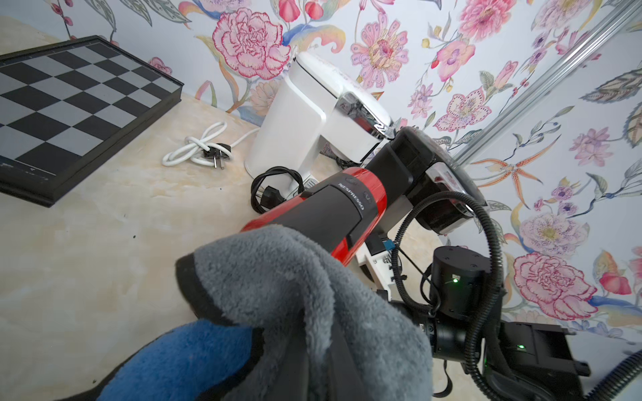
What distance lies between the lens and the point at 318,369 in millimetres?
68

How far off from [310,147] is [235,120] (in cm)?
27.3

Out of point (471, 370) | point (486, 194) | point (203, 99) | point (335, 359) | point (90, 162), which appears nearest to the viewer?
point (335, 359)

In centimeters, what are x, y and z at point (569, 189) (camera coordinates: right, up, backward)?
(64.7, 1.3, -57.5)

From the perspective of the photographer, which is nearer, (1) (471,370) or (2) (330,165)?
(1) (471,370)

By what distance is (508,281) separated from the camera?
0.635 metres

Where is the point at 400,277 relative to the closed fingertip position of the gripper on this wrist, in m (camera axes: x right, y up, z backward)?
(0.114, -0.056, -0.217)

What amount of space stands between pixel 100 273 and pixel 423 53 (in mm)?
728

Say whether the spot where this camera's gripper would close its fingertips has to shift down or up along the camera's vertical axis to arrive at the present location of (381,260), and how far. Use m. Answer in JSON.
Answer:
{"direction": "down", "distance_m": 0.038}

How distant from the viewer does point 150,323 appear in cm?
23.7

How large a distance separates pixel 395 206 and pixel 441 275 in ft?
0.621

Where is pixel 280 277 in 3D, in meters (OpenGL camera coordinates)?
(-0.015, -0.030, -0.086)

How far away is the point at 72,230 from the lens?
0.829 ft

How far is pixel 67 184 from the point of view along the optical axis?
0.269 metres

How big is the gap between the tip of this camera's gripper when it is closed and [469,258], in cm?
23.9

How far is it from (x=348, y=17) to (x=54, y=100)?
520 mm

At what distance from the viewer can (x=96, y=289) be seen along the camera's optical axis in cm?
23.3

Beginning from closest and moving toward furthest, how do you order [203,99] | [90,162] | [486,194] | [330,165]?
[90,162], [203,99], [330,165], [486,194]

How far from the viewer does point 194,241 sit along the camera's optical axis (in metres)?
0.315

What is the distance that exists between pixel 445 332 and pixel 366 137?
264 mm

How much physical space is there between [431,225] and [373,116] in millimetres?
197

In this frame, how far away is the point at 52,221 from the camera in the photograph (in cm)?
24.9

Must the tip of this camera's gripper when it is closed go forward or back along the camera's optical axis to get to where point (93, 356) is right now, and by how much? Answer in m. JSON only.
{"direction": "forward", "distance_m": 0.109}

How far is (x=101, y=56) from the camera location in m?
0.395

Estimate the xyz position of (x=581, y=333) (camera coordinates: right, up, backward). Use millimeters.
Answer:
(593, -292, -504)

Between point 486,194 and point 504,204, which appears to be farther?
point 486,194
